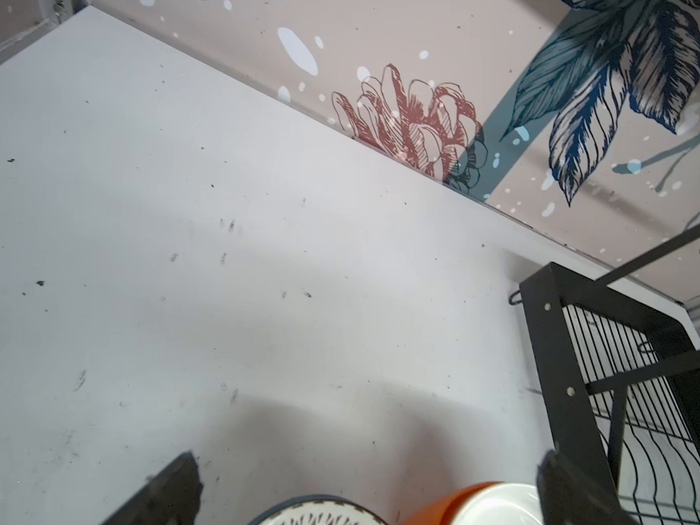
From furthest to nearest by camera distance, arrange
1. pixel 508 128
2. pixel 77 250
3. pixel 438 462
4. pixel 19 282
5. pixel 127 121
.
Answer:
pixel 508 128
pixel 127 121
pixel 438 462
pixel 77 250
pixel 19 282

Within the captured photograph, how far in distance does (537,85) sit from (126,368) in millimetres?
555

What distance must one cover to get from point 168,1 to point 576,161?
0.613 metres

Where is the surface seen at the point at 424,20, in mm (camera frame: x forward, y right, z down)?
(429, 93, -281)

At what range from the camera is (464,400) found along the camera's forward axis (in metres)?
0.351

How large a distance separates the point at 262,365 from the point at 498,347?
282mm

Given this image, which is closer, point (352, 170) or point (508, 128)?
point (352, 170)

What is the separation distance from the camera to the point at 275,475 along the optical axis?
253mm

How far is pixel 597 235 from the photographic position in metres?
0.627

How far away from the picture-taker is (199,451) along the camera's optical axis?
24.3cm

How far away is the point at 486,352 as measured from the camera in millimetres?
396

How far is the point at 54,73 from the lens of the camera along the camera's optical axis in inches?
14.00

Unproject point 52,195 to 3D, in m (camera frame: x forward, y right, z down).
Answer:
(0.294, -0.242, -0.051)

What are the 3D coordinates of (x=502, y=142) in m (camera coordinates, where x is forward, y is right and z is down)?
(0.527, 0.238, -0.174)

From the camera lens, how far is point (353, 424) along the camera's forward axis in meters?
0.294

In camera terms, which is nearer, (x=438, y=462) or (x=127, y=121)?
(x=438, y=462)

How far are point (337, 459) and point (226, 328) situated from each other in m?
0.136

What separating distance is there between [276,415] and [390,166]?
0.359 meters

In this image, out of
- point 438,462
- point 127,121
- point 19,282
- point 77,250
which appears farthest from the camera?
point 127,121

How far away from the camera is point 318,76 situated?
490 mm

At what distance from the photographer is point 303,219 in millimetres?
388

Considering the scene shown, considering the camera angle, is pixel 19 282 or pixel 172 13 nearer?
pixel 19 282

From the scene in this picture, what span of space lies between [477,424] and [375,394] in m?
0.117
